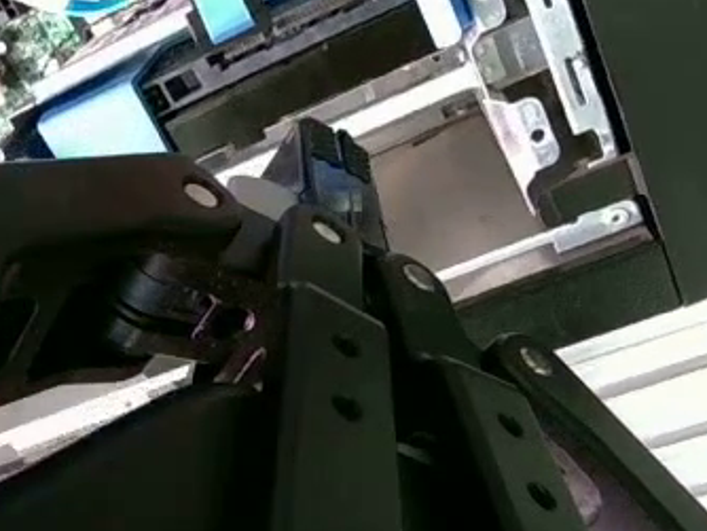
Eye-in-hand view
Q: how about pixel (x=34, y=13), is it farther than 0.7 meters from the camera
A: No.
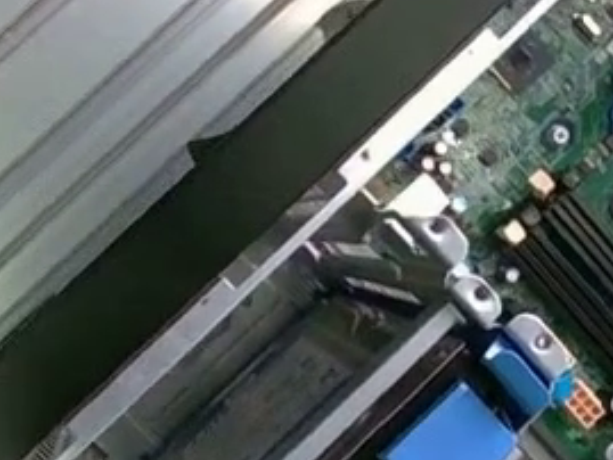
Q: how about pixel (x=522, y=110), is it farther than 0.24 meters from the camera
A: Yes.
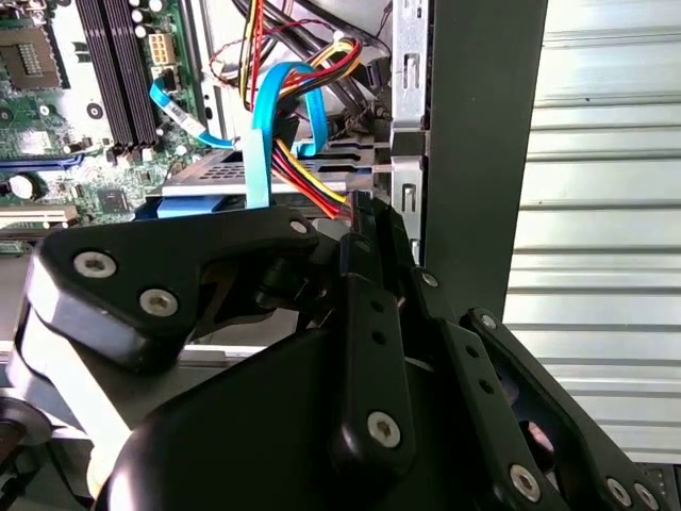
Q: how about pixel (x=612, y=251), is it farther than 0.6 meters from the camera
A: No.
